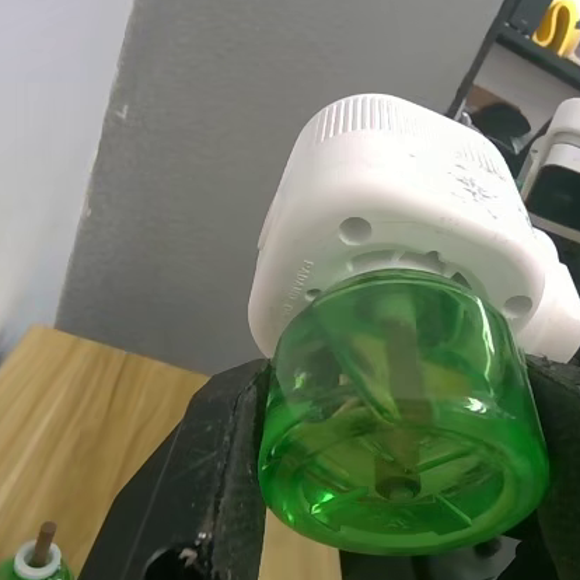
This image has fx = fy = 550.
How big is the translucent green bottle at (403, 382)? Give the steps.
Real size ≈ 4.7 cm
Edges: (403, 271), (403, 554)
Apparent size = 554 - 271 = 283 px
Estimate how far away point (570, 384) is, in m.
0.080
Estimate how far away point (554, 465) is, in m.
0.081
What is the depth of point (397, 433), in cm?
7.6
